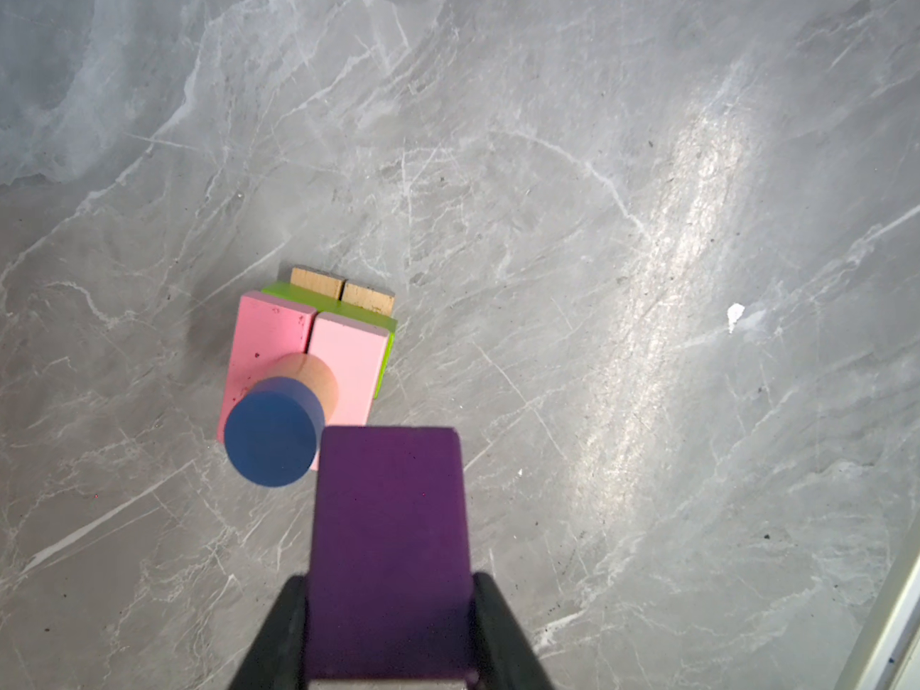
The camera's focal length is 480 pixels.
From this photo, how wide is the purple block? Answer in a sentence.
From the image, the width of the purple block is estimated at 1.1 inches.
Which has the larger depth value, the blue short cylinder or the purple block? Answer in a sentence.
Between the blue short cylinder and the purple block, the more distant from the lens is the blue short cylinder.
